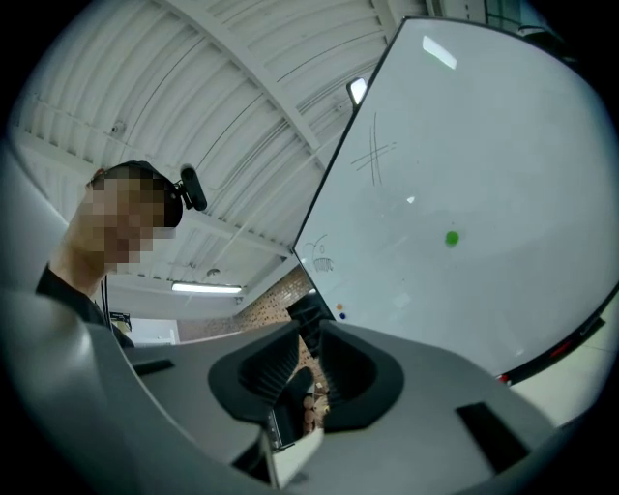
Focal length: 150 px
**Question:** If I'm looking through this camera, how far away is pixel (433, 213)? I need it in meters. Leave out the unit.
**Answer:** 0.29

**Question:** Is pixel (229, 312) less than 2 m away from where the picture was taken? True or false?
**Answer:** False

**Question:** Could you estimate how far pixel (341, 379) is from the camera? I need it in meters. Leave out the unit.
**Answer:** 0.07

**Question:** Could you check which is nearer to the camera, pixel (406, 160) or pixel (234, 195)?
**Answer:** pixel (406, 160)

